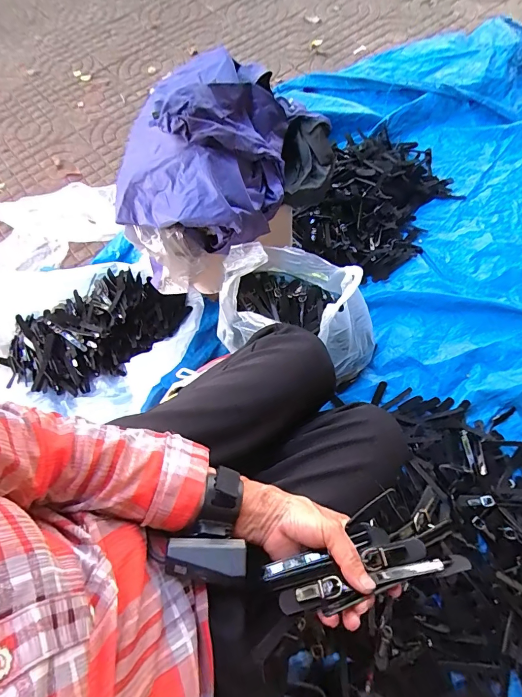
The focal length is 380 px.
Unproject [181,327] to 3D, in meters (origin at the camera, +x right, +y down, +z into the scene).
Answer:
(-0.189, -0.051, 0.896)

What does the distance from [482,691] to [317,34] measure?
2.093 m

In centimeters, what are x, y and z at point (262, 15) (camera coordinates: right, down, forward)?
(0.8, -147.1, 166.9)

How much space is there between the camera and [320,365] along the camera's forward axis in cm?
47.3

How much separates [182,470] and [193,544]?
0.064 metres

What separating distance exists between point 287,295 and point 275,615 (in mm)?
602

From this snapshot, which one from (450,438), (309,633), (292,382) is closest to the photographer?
(292,382)

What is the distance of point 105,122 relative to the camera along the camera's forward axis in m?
1.318

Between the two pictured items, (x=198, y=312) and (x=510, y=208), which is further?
(x=510, y=208)

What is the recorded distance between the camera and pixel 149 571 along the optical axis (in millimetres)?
331

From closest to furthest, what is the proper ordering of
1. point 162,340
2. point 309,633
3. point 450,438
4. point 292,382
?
point 292,382, point 309,633, point 450,438, point 162,340

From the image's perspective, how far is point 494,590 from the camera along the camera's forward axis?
62.3 cm

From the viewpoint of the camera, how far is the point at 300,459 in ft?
1.449

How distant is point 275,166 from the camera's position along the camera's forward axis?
68.0 centimetres

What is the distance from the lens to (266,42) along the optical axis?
160.5 cm

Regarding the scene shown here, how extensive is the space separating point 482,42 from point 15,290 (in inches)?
67.21

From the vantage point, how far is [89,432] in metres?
0.327

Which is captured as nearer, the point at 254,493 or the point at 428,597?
the point at 254,493

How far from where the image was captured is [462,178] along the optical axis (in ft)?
3.648

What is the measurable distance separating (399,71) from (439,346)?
42.34 inches

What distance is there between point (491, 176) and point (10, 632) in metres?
1.388

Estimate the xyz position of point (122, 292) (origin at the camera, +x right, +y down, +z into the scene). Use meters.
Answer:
(-0.309, -0.125, 0.842)

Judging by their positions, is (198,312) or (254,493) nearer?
(254,493)
